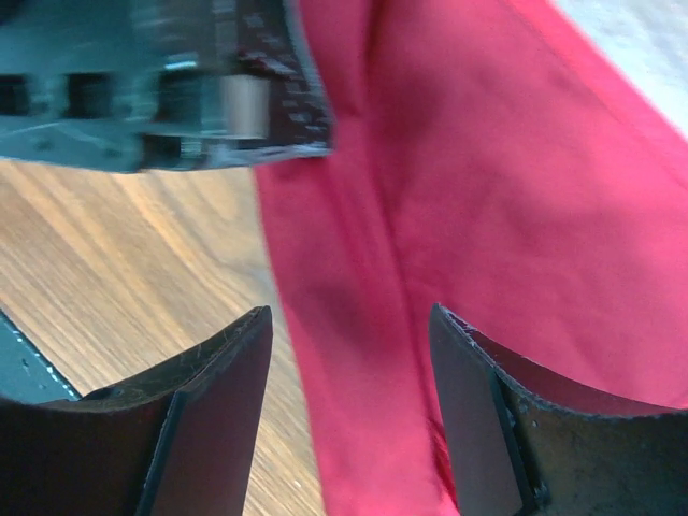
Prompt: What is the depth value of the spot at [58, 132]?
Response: around 7.5 centimeters

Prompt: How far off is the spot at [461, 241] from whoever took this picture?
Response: around 16.9 centimeters

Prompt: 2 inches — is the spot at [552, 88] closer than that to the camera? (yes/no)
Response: no

